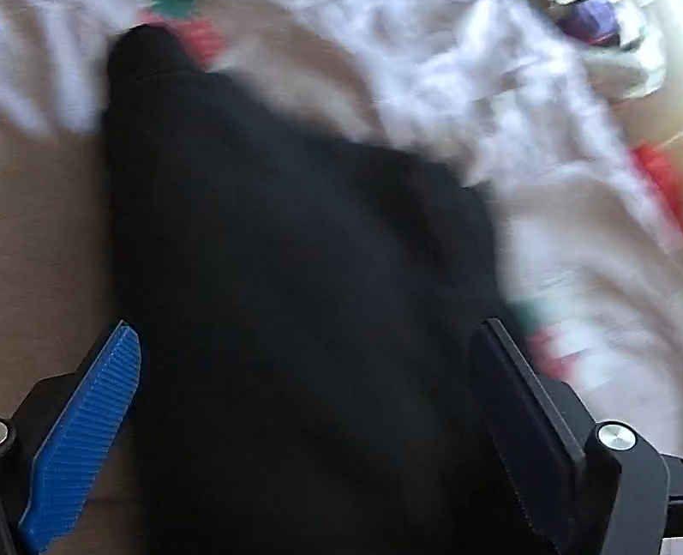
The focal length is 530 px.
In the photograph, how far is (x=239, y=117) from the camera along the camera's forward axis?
199mm

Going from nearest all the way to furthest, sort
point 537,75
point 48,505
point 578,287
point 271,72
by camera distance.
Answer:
1. point 48,505
2. point 271,72
3. point 578,287
4. point 537,75

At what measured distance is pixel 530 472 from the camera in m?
0.09

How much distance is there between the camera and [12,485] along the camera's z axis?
0.07m

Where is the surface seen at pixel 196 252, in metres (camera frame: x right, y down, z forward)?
(-0.046, -0.007, 0.164)

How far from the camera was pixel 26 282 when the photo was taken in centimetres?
18.1

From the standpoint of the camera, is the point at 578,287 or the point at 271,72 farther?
the point at 578,287

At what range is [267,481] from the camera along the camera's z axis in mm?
142

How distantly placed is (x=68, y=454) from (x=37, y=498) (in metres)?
0.01

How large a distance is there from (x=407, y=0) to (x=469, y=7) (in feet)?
0.26

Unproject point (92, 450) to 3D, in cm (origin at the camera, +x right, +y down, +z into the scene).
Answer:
(-4.5, 3.4, 8.8)

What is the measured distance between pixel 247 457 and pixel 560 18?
146.8 centimetres

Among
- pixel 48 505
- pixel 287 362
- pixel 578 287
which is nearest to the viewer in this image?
pixel 48 505

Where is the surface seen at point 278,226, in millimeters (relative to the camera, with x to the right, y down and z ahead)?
(-22, -17, 180)

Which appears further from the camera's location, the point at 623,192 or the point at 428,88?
the point at 623,192

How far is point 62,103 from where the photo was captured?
21.9 cm

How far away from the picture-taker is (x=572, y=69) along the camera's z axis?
0.58 meters

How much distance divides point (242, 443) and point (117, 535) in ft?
0.23

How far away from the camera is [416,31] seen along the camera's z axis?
0.42 meters

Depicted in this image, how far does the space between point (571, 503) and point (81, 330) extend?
17.8cm

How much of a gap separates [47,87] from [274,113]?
11.6cm

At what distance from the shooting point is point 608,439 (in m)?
0.07

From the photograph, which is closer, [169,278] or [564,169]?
[169,278]
